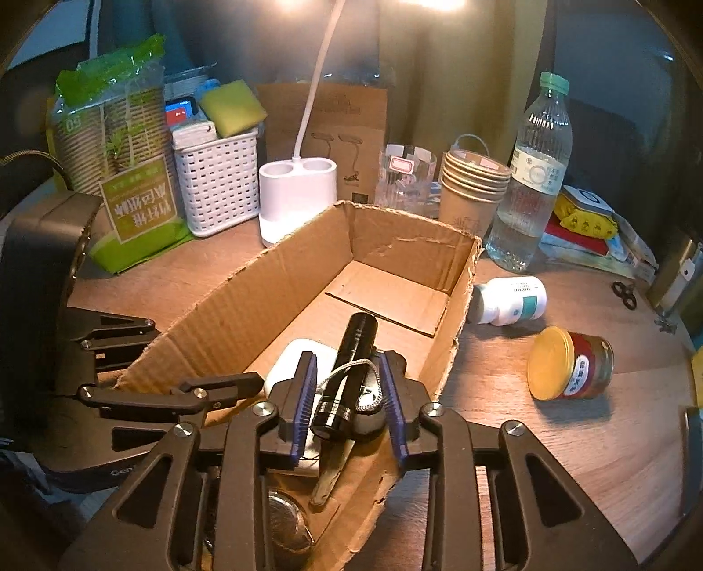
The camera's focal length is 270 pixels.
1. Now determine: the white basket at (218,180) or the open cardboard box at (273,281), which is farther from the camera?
The white basket.
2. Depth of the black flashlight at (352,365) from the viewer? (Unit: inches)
About 6 inches.
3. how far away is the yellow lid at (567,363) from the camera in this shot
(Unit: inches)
About 5 inches.
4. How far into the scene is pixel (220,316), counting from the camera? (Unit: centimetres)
About 15 centimetres.
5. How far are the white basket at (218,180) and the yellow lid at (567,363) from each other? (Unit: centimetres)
About 37 centimetres.
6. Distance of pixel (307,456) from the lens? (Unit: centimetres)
About 12 centimetres.
